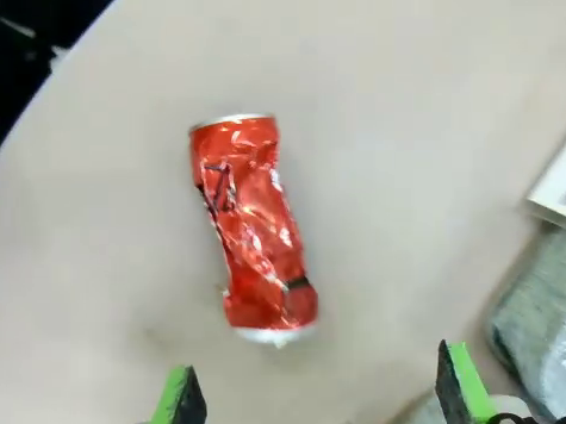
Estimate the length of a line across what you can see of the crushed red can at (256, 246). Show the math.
Actual size ≈ 12.6 cm
Opposite edges: (226, 116), (280, 345)
Size in pixels = √((280 - 226)² + (345 - 116)²) = 235 px
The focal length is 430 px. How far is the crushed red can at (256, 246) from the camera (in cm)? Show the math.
Depth = focal length · actual size / size in pixels = 430 · 12.6 / 235 = 23.1 cm
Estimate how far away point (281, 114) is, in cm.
26.4
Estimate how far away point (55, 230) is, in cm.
26.3
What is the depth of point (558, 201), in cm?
25.4
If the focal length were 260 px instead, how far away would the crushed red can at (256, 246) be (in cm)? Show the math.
Depth = focal length · actual size / size in pixels = 260 · 12.6 / 235 = 13.9 cm
